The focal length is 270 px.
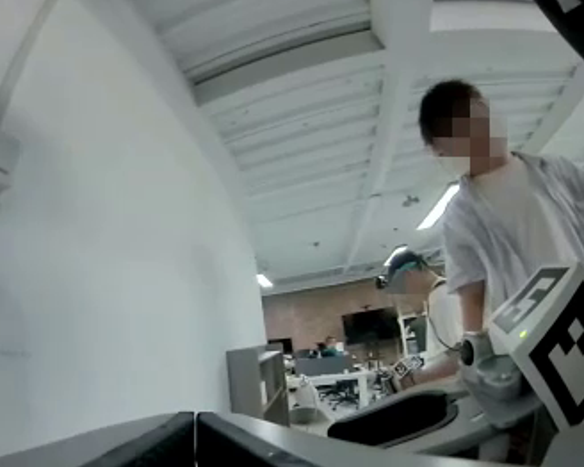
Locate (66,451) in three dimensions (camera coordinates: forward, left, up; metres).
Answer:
(0.043, 0.061, -0.065)

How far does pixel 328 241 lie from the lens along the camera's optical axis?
12.878 ft

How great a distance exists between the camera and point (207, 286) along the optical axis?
993 mm

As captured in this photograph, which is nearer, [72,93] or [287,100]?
[72,93]

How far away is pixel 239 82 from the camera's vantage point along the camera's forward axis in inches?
55.94

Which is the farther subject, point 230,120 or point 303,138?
point 303,138

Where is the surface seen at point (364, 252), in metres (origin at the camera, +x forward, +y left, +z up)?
(4.604, -1.178, -0.285)

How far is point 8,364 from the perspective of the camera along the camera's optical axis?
0.181 meters

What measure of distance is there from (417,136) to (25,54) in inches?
100.62

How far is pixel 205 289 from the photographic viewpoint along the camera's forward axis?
0.962 metres

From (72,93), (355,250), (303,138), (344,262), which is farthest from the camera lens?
(344,262)

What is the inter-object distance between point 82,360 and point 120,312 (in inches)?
5.55

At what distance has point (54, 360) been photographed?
25.6cm

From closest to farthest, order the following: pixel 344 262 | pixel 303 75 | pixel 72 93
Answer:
1. pixel 72 93
2. pixel 303 75
3. pixel 344 262

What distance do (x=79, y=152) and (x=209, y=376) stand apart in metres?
0.806

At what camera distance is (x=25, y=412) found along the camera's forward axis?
0.590ft

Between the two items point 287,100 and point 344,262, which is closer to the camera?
point 287,100

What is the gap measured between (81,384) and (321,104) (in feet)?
6.432

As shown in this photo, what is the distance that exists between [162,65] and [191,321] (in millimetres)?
1101

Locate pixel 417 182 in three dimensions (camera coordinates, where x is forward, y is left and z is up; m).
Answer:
(3.001, -1.341, 0.549)

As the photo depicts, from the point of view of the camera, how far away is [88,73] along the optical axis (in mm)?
490

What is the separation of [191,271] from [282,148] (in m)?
1.510

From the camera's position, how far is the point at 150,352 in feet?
1.693
